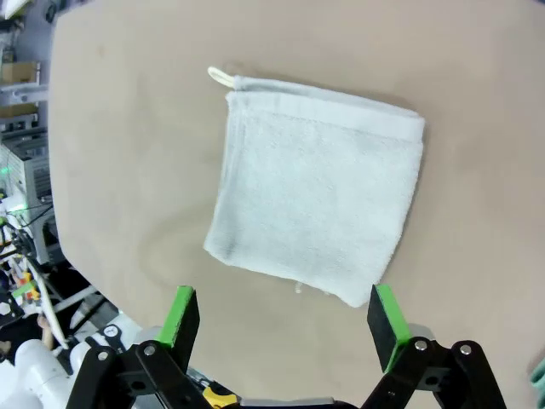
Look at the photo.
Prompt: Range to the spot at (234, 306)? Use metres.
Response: 0.382 m from the camera.

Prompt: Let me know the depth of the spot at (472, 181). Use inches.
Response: Roughly 8.3 in.

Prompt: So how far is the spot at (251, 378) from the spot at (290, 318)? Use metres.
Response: 0.154 m or so.

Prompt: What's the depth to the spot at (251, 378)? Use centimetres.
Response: Close to 41.3 cm.

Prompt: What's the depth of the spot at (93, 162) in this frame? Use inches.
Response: Roughly 18.6 in.

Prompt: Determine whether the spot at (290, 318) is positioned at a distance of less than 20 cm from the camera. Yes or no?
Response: no

